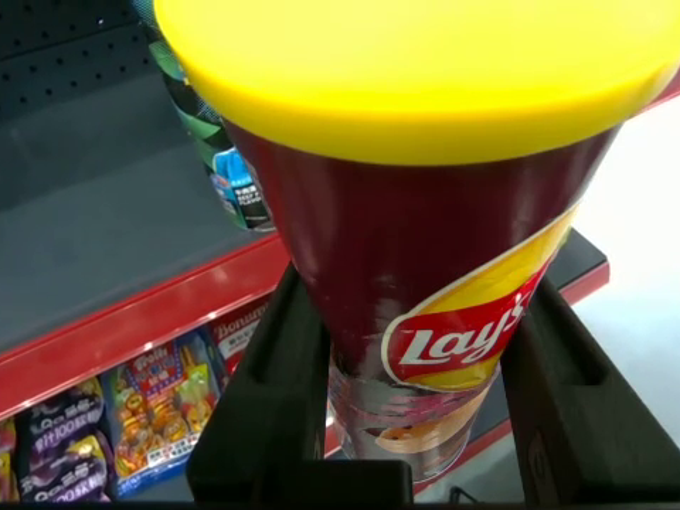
the point at (30, 206) camera depth	16 inches.
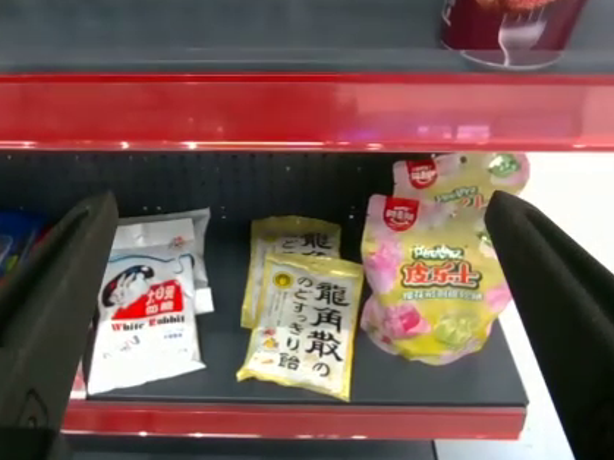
the point at (437, 254) camera depth	21 inches.
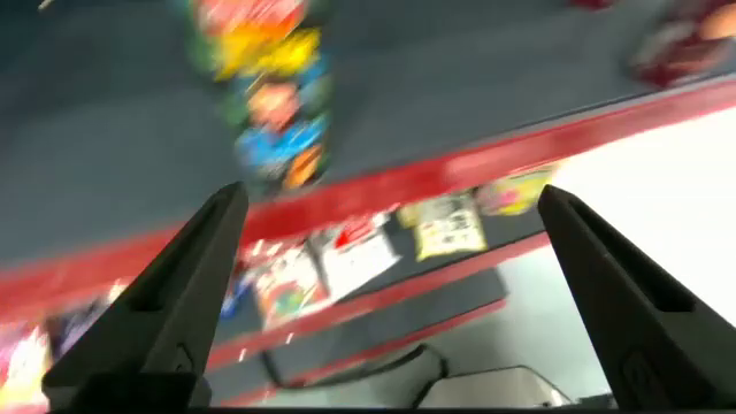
the point at (375, 163) camera depth	12 inches.
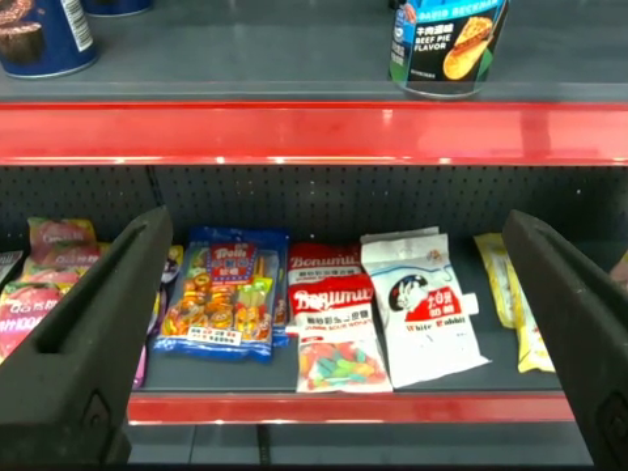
the point at (4, 381) camera depth	3 inches.
